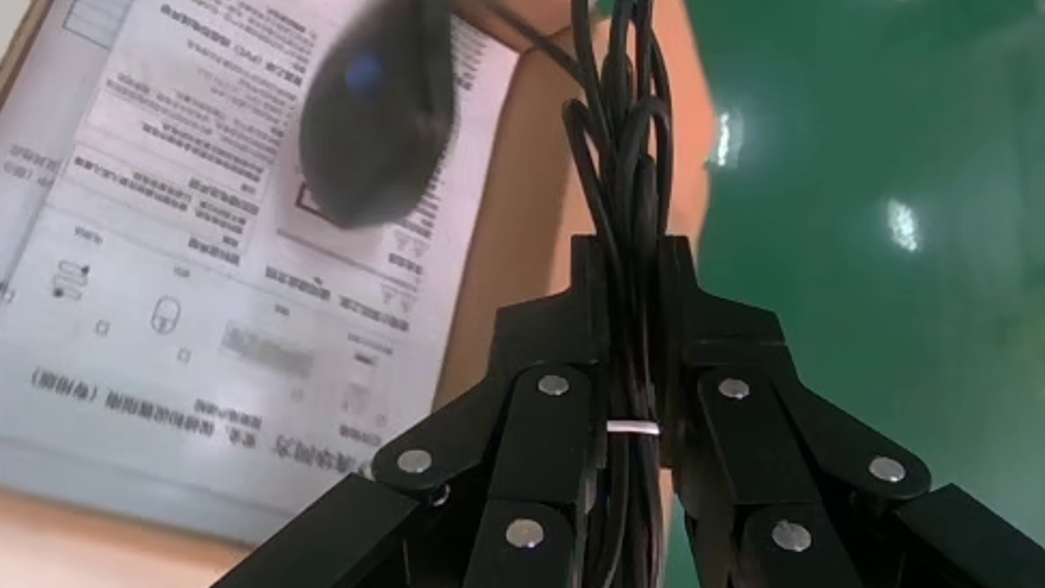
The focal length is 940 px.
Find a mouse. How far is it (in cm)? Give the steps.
Pixel: (378, 131)
Endpoints: (303, 105), (455, 105)
Apparent span = 455 − 303 = 152 px
Actual span ≈ 5.3 cm
Depth = focal length × actual span ÷ apparent span = 940 × 5.3 ÷ 152 = 32.8 cm
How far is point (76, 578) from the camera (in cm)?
25.6
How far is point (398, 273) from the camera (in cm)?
33.3
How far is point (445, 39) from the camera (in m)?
0.342
